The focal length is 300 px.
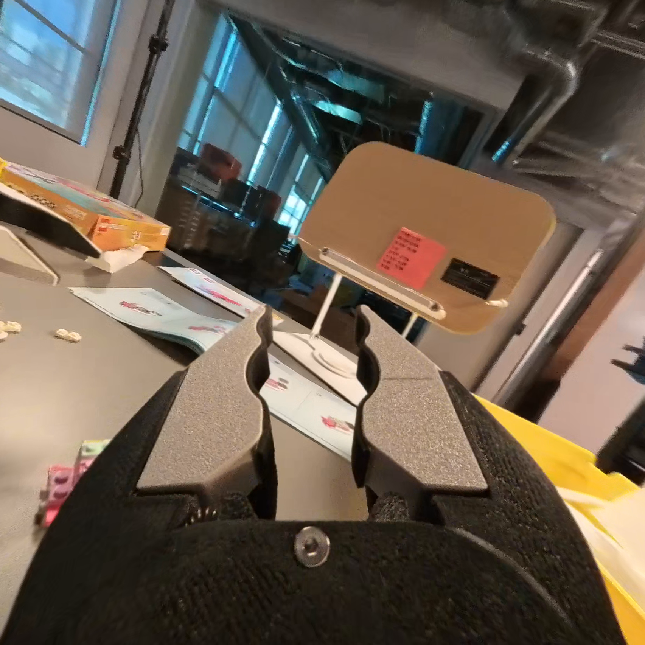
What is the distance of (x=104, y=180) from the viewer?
310.2 centimetres

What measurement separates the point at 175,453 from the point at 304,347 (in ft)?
1.53

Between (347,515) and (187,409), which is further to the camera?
(347,515)

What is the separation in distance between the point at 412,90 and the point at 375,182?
3632 millimetres

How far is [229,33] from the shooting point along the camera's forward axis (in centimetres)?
379.5

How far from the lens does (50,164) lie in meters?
2.69

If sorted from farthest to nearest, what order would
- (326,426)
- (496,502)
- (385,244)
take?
(385,244)
(326,426)
(496,502)

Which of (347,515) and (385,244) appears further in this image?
(385,244)

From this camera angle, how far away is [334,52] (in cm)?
277.2

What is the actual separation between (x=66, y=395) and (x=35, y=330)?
0.09 m

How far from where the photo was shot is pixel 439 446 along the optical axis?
0.230 feet

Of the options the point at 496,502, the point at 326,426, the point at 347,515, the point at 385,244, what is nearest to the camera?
the point at 496,502

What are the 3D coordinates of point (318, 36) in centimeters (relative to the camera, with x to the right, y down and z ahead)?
(-3.5, -242.3, 271.5)

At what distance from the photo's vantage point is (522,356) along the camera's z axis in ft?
12.47

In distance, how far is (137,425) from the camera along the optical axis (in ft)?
0.24

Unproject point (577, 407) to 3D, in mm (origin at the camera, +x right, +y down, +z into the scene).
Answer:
(3224, 1095, 3892)

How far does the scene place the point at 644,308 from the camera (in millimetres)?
3954

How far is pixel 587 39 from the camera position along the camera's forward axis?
2.13m

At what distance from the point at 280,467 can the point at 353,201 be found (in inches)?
17.40

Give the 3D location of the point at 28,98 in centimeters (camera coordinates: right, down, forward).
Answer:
(-232.5, -176.1, 243.9)

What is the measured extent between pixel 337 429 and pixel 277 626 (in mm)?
301

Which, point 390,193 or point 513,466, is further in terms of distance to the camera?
point 390,193

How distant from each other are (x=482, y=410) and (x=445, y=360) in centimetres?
426.6
